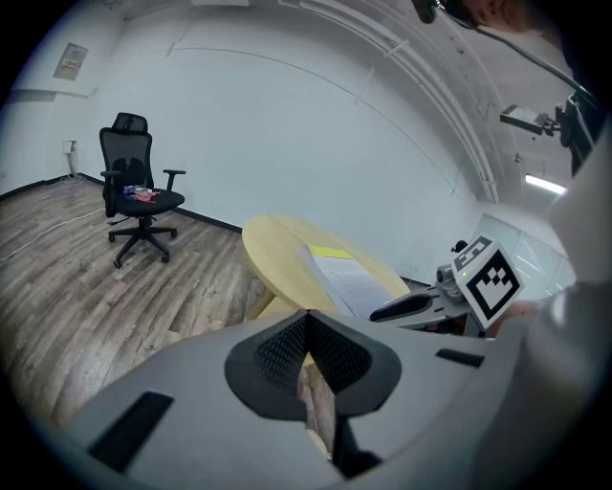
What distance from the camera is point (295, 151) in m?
1.463

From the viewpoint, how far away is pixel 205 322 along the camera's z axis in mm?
684

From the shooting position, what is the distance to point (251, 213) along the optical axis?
5.576ft

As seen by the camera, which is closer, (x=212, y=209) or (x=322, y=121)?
(x=322, y=121)

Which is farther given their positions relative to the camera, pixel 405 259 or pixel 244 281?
pixel 405 259

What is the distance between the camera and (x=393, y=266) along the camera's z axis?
99.19 inches

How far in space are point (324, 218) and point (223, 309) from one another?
151.4 centimetres

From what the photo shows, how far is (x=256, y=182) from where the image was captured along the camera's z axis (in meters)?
1.544

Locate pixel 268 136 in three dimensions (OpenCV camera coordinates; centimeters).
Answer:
(-41.9, -116.0, 134.1)

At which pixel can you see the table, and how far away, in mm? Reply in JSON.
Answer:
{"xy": [278, 240], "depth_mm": 362}

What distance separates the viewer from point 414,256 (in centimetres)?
250.7

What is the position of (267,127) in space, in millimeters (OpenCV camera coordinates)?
(-427, -1247, 1297)

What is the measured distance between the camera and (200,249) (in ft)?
3.897

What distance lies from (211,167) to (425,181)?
9.965 ft

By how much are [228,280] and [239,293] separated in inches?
5.96

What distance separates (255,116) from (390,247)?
8.823 feet

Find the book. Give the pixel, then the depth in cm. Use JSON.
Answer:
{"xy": [349, 278], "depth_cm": 30.5}

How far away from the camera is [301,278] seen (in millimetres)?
260

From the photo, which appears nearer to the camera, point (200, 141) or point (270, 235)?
point (270, 235)
